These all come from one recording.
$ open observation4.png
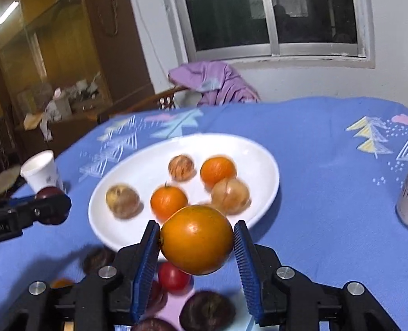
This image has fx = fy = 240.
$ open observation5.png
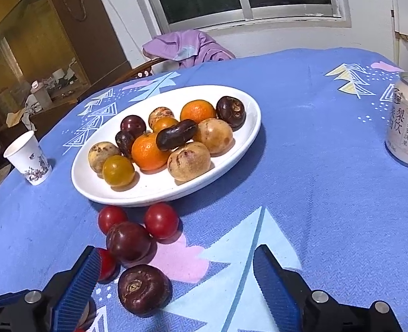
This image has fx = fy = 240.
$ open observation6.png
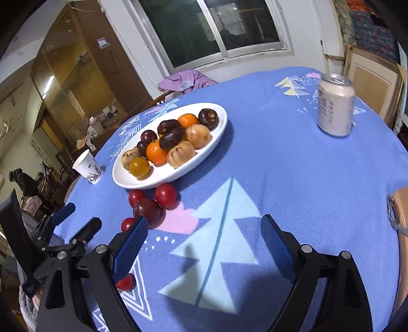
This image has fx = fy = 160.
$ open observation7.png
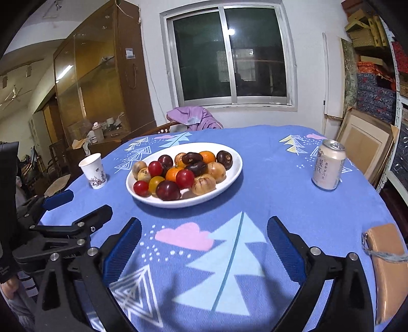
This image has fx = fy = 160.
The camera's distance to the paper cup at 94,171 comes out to 34.4 centimetres.
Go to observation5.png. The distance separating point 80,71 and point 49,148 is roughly 83.8 centimetres.
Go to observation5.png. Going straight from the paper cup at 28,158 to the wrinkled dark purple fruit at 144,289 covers 32.8 centimetres.
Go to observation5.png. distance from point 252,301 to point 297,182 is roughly 12.4 centimetres
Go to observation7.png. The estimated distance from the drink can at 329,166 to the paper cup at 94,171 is 54.0 centimetres.
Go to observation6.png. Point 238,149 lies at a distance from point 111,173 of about 33.1 centimetres.
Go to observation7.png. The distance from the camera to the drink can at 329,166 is 22.6 centimetres.
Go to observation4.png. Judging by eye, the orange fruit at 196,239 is 10.6 centimetres from the camera.
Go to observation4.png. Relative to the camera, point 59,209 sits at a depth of 18.7 centimetres.
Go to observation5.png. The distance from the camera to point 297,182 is 22.5 centimetres.
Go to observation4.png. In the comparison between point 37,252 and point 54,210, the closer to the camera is point 54,210.
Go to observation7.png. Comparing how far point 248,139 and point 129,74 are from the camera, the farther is point 129,74.
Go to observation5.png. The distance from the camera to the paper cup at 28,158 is 32.9 centimetres.
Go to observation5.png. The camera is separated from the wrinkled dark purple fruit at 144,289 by 15.4 centimetres.
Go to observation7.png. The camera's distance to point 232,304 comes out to 12.6 centimetres.
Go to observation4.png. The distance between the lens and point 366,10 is 89.1 centimetres.
